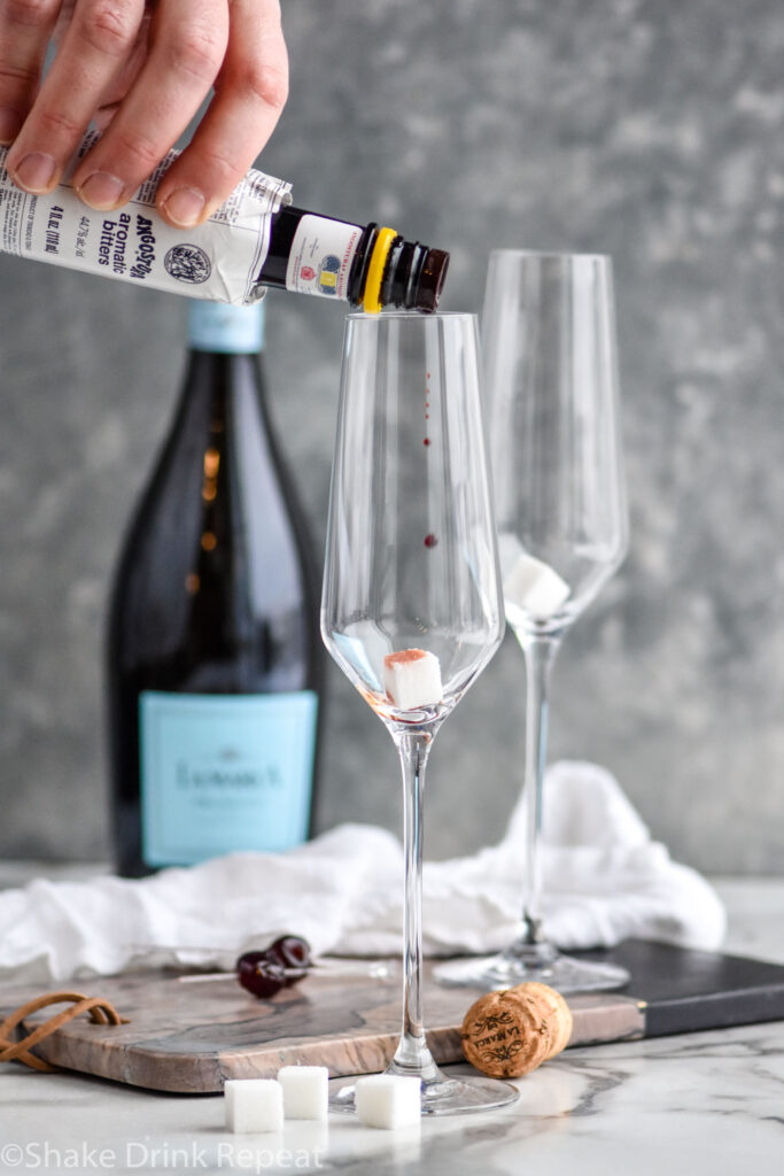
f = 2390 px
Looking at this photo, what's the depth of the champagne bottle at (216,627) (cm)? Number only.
102.7
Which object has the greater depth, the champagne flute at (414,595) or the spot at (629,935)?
spot at (629,935)
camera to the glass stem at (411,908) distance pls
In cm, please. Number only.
70.7
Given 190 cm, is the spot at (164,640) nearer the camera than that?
Yes
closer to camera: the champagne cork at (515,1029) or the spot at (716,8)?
champagne cork at (515,1029)
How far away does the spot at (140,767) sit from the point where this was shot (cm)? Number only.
101.4
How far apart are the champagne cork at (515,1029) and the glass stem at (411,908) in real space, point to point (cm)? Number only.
6.5
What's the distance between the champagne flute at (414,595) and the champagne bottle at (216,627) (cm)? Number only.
34.8
